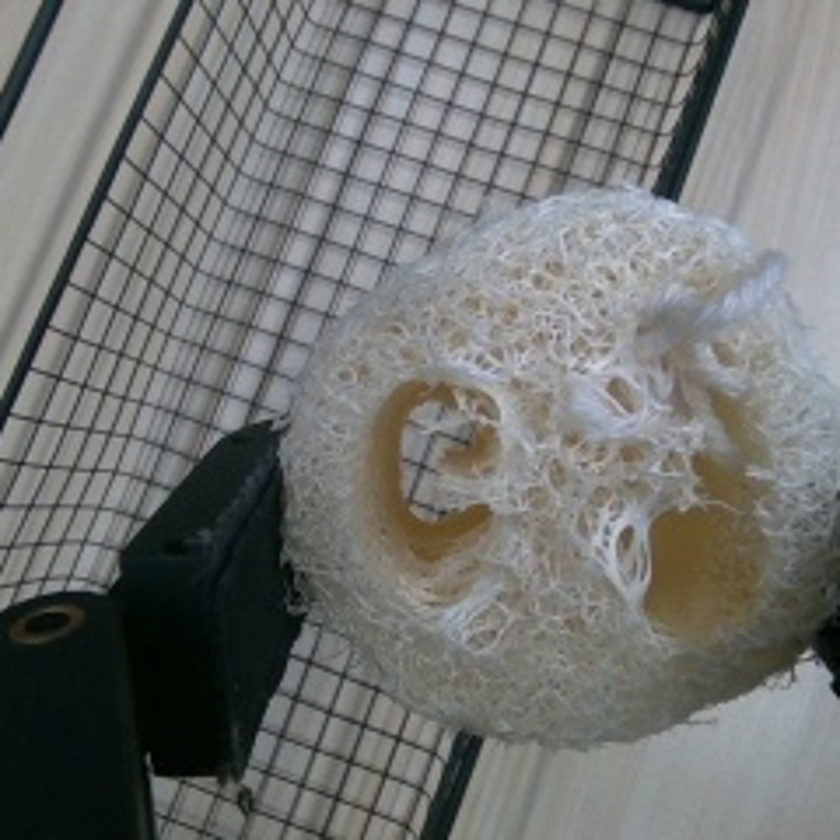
| distance camera to the pale round loofah sponge | 7.8 cm. |
| the pale round loofah sponge real width | 5.9 cm. |
